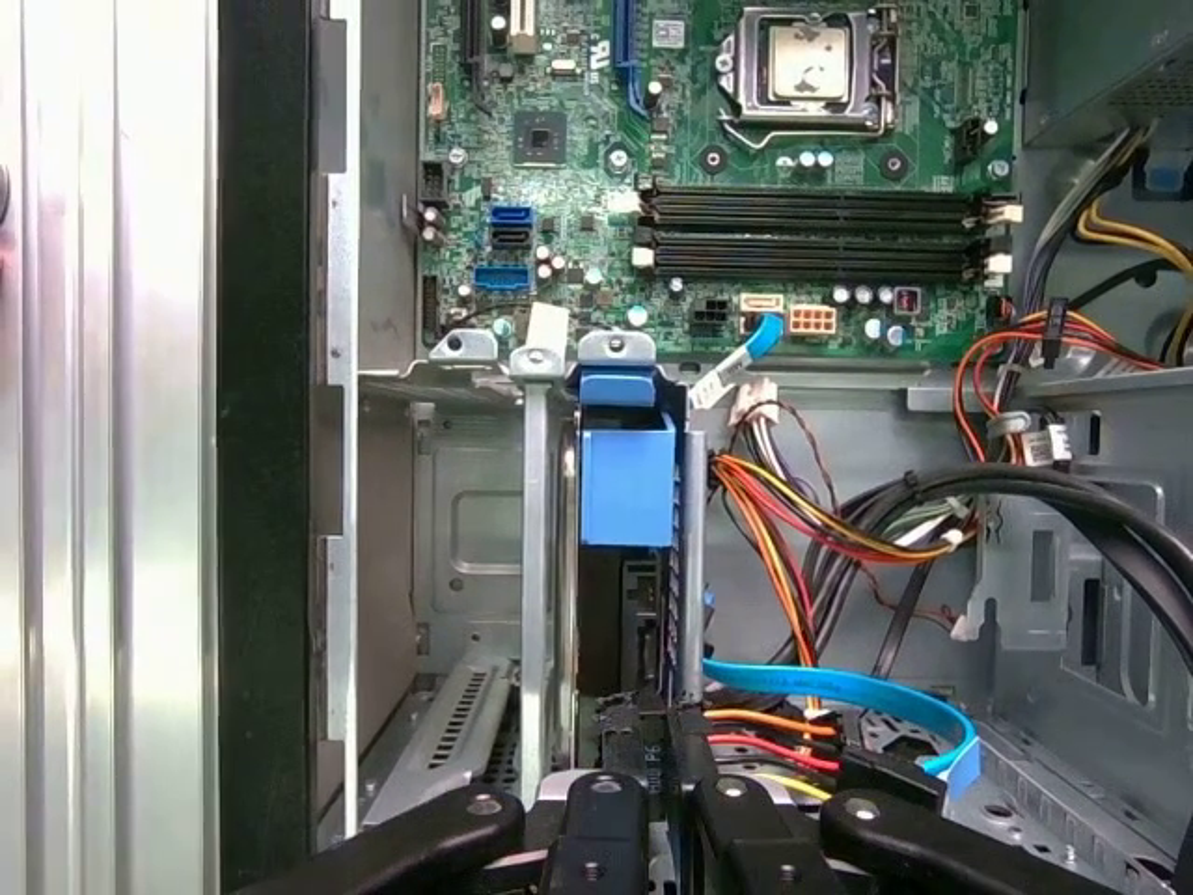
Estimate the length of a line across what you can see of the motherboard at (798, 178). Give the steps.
Physical size ≈ 24.7 cm
Edge pixels: (422, 174), (1013, 181)
Apparent size = √((1013 - 422)² + (181 - 174)²) = 591 px
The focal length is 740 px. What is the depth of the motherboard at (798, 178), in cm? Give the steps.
Distance from the camera = focal length × physical size / apparent size = 740 × 24.7 / 591 = 30.9 cm
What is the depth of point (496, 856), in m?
0.101
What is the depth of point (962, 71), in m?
0.307
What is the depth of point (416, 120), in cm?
30.5
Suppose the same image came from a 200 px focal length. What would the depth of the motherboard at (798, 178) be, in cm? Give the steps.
Distance from the camera = focal length × physical size / apparent size = 200 × 24.7 / 591 = 8.4 cm
